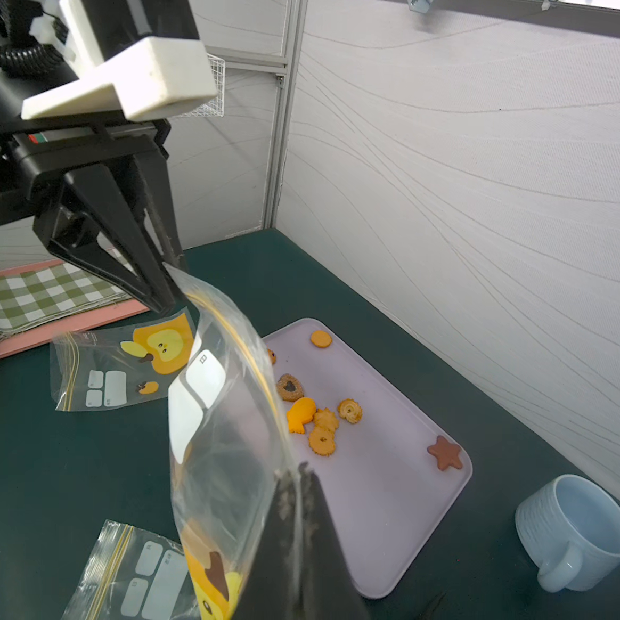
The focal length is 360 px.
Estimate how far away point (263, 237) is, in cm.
100.3
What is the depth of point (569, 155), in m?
0.518
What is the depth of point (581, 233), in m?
0.531
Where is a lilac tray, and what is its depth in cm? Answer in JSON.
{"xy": [389, 492], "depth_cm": 50.5}
